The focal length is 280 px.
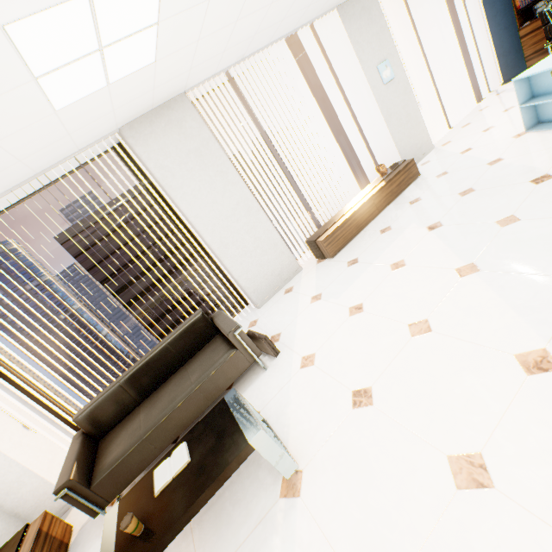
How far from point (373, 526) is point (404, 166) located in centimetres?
490

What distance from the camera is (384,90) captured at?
505 cm

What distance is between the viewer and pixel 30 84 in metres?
1.86

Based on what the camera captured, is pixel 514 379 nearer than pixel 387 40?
Yes

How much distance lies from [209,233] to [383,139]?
3.94 m

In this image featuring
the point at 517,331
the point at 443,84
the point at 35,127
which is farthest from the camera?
the point at 443,84

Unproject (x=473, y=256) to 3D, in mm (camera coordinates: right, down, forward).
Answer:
(1835, -180, 2559)

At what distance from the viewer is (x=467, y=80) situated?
64062 millimetres

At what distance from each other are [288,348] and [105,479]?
2004 millimetres

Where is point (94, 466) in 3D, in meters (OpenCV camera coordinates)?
(-1.72, 1.80, 2.61)

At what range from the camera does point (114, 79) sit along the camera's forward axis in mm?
2414

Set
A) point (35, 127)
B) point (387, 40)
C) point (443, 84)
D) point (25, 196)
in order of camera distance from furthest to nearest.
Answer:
point (443, 84)
point (387, 40)
point (25, 196)
point (35, 127)

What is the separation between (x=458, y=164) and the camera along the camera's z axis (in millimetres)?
4406

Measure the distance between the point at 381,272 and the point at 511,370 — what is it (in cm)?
171

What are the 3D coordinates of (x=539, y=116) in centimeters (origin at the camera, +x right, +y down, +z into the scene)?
(367, -223, 384)

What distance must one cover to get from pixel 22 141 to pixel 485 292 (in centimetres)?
403

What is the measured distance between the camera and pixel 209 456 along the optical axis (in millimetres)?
1824

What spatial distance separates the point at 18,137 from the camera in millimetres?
2283

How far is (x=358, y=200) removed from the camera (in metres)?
4.62

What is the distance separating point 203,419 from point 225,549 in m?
0.78

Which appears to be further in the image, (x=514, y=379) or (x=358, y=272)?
(x=358, y=272)

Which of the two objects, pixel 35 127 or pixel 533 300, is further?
pixel 35 127

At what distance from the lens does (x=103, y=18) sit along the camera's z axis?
5.81 ft
